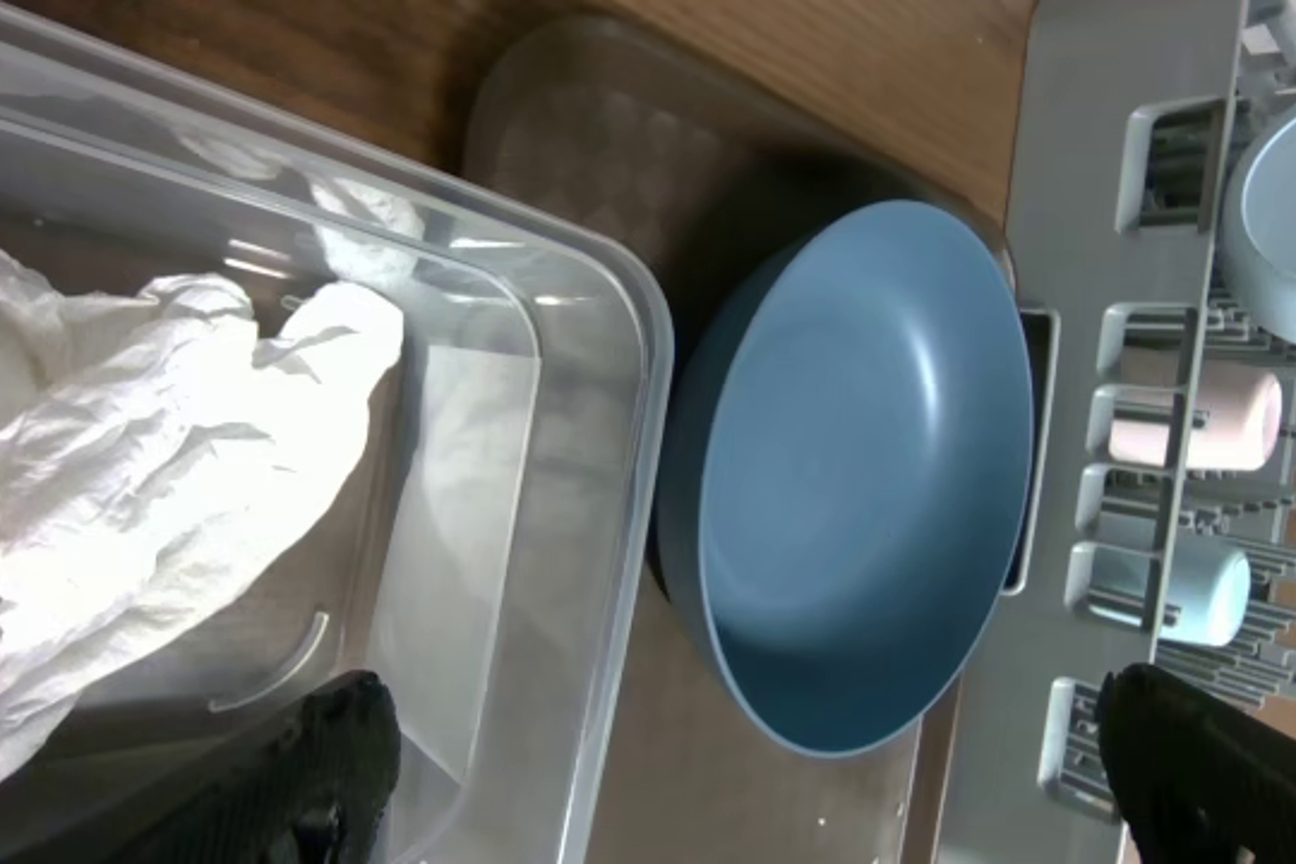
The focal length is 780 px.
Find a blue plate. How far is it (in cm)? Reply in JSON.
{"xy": [846, 481], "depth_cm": 33.9}
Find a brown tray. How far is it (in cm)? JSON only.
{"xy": [627, 135], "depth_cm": 24.3}
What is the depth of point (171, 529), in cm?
14.5
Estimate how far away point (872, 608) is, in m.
0.345
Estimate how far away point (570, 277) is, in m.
0.139
